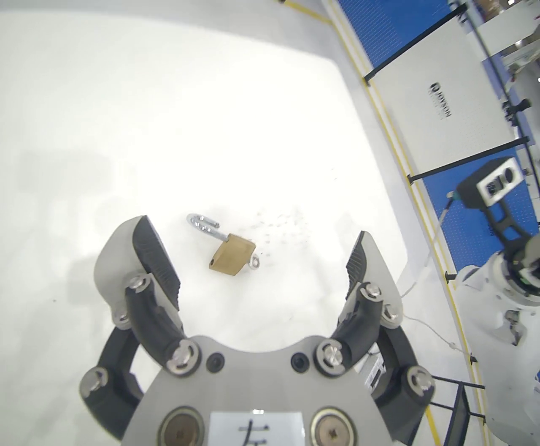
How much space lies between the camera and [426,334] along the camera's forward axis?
2077mm

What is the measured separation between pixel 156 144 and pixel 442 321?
11.388ft

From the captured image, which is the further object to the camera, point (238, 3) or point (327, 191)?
point (238, 3)

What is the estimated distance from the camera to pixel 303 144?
35.7cm

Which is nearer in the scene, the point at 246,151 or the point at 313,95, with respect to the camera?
the point at 246,151

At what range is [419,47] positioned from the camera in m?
1.881

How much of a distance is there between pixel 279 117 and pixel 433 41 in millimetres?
2740

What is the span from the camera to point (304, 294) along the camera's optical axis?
296mm

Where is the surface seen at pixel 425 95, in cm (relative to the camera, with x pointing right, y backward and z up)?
(175.2, -203.9, 136.7)

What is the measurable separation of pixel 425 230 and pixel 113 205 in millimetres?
3282

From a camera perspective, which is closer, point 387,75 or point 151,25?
point 151,25

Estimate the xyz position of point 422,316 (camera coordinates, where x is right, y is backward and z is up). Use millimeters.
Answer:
(1727, -2086, -1015)

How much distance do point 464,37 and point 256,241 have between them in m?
2.906

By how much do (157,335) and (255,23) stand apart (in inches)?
78.63

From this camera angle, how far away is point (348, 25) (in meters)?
2.205

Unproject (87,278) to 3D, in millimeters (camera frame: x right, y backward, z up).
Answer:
(-146, -161, -47)

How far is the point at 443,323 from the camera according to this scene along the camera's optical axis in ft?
7.804

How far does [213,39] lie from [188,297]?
355 mm

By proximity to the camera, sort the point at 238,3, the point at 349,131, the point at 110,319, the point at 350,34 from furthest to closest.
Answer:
1. the point at 350,34
2. the point at 238,3
3. the point at 349,131
4. the point at 110,319

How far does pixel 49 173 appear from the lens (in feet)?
0.514

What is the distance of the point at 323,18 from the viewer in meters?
2.083

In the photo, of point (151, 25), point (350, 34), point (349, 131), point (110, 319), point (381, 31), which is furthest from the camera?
point (350, 34)

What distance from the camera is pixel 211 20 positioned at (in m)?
1.163
